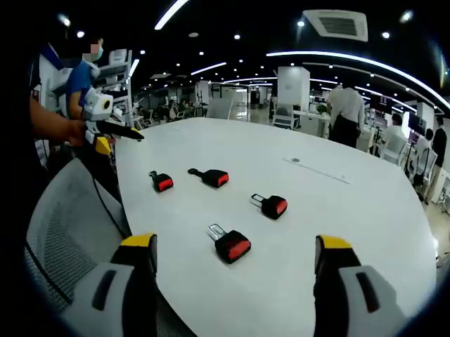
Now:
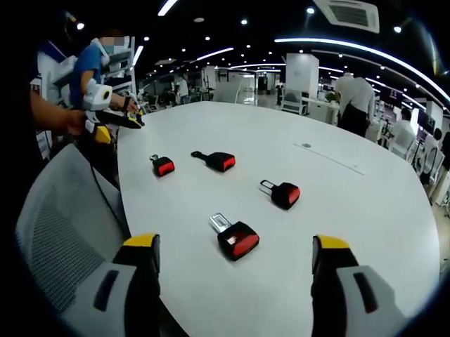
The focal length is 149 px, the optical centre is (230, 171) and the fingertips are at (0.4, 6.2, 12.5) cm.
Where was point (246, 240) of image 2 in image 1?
[239, 245]
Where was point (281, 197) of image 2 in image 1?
[270, 209]
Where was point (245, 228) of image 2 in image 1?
[238, 235]
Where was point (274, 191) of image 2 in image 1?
[264, 203]
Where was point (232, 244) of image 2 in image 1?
[227, 249]
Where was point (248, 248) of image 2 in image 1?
[241, 252]
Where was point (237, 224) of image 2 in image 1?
[231, 232]
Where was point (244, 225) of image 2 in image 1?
[237, 232]
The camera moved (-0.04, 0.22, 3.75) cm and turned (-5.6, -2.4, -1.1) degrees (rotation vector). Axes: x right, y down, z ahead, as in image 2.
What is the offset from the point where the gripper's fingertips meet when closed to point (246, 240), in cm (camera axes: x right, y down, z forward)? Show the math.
In image 1: (239, 245)
Lens distortion: too large to triangulate
Depth by eye ~ 19.2 cm
Right of the camera ~ 2.2 cm
Down from the camera ~ 9.7 cm
Offset = (right, down, depth) - fingertips = (2.2, 9.7, 19.2) - (0.4, 6.2, 12.5) = (1.8, 3.5, 6.7) cm
Is that point where the fingertips would close? no
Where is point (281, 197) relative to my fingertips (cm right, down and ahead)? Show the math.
In image 1: (270, 209)
Lens distortion: small
Without the rotation = (270, 209) rotated by (5.6, 2.4, 1.1) degrees = (275, 195)
Parallax in x = 275 - 281 = -6 px, too small to triangulate
Depth by eye ~ 27.0 cm
Right of the camera ~ 9.7 cm
Down from the camera ~ 5.0 cm
Offset = (right, down, depth) - fingertips = (9.7, 5.0, 27.0) - (0.4, 6.2, 12.5) = (9.3, -1.2, 14.5) cm
Is that point where the fingertips would close? no
